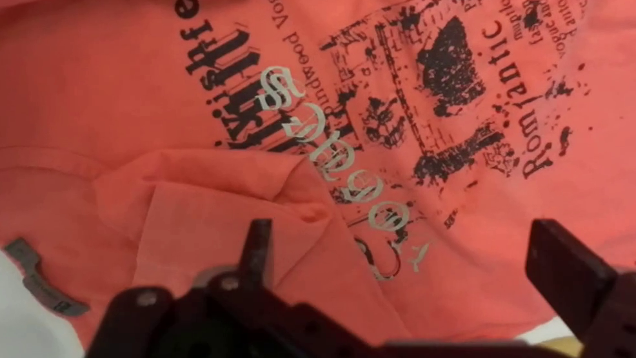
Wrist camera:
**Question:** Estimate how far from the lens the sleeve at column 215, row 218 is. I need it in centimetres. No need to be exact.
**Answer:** The depth is 29 cm.

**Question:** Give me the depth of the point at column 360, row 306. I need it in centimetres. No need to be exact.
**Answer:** 32 cm, roughly.

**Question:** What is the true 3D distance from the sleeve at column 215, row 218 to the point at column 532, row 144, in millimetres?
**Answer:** 200 mm or so.

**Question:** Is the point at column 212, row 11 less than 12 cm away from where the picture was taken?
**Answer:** No.

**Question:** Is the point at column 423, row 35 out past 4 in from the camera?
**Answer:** Yes.

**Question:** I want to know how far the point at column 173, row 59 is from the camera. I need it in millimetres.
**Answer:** Its depth is about 259 mm.

